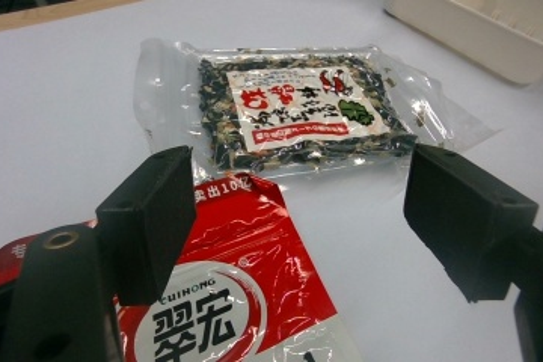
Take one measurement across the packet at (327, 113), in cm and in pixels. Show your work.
Real span ≈ 31.4 cm
Endpoints: (134, 108), (473, 118)
Span in pixels = √((473 − 134)² + (118 − 108)²) = 339 px
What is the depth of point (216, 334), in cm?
17.3
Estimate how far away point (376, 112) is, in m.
0.284
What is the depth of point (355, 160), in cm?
24.8
